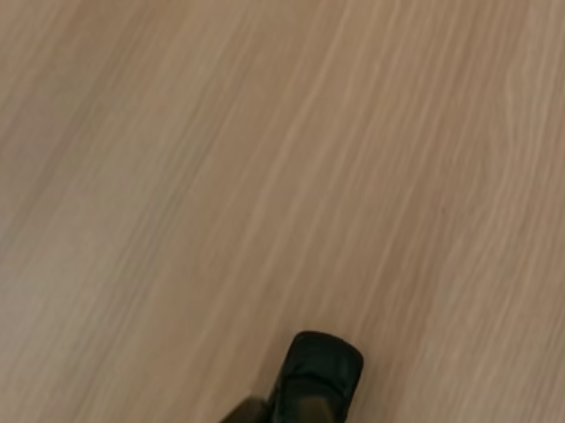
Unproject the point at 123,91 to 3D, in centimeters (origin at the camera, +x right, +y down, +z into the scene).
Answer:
(-6.4, -4.9, 24.5)

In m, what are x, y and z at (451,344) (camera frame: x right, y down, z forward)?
(0.065, 0.051, 0.209)

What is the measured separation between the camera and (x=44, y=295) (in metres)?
0.217

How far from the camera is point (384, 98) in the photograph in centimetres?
24.4

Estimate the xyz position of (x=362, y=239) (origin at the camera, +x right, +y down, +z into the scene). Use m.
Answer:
(0.032, 0.011, 0.224)

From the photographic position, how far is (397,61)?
0.819 feet

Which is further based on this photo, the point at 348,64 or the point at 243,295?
the point at 348,64

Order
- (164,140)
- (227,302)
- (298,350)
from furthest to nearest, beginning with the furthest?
1. (164,140)
2. (227,302)
3. (298,350)

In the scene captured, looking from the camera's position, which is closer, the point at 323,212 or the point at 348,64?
the point at 323,212

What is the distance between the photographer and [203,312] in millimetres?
214

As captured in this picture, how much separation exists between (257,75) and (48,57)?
3.35 inches

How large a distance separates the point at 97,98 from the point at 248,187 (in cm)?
7.2

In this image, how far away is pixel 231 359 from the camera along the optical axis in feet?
0.684

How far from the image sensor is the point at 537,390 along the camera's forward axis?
8.00 inches

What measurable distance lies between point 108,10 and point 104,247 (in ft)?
0.342

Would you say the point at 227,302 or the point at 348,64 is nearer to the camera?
the point at 227,302

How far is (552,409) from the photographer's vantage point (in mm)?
201

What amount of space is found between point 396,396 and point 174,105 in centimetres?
14.6

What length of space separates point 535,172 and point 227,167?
129mm

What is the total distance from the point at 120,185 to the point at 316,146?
0.259 ft

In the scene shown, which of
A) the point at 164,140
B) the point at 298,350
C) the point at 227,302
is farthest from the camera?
the point at 164,140

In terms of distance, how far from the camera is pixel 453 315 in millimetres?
213

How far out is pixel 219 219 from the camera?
0.227 m
